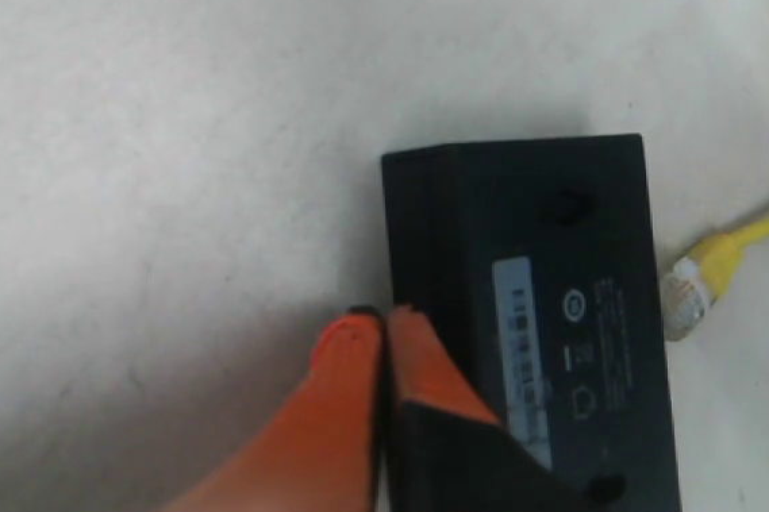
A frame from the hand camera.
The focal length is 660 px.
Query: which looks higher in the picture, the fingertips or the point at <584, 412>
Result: the fingertips
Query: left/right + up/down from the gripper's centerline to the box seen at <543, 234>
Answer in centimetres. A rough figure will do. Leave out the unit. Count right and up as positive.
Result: (+3, +2)
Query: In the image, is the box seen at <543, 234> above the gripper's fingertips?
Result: yes
